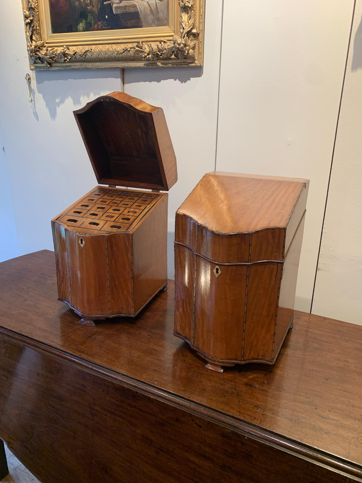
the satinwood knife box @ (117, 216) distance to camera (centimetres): 108.9
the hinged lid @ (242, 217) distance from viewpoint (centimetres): 91.0
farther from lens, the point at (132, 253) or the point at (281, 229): point at (132, 253)
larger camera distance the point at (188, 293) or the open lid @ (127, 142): open lid @ (127, 142)
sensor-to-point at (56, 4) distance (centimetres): 153.2
